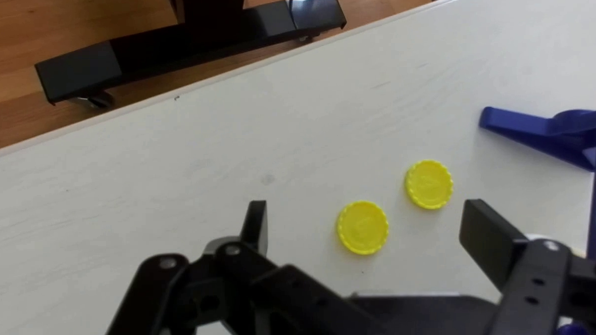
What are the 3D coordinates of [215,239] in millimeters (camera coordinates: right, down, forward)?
(-45, 39, 198)

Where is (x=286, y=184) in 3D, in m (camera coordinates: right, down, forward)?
(-0.007, 0.010, 0.216)

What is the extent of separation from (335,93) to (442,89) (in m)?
0.078

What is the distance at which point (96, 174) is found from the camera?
193 mm

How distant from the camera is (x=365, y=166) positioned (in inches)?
9.01

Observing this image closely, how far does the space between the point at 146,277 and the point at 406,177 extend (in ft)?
0.570

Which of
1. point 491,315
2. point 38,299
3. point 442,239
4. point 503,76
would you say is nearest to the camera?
point 491,315

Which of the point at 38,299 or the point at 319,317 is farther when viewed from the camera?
the point at 38,299

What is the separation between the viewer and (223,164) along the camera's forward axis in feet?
0.687

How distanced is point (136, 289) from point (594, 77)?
342 mm

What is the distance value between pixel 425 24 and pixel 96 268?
256 mm

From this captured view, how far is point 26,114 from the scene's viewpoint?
0.789 meters

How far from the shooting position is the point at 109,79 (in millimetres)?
680

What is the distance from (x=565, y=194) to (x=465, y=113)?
93 mm

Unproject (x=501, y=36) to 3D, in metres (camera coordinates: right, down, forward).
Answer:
(0.150, -0.096, 0.268)

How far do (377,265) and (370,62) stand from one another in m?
0.131

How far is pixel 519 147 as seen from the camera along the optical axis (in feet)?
0.841

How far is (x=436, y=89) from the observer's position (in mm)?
249

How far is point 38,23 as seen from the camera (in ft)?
2.705

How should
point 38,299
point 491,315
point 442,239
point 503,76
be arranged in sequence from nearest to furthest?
point 491,315, point 38,299, point 442,239, point 503,76

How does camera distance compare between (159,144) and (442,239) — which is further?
(442,239)

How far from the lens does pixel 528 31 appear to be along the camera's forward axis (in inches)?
10.79

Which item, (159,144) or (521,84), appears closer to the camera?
(159,144)
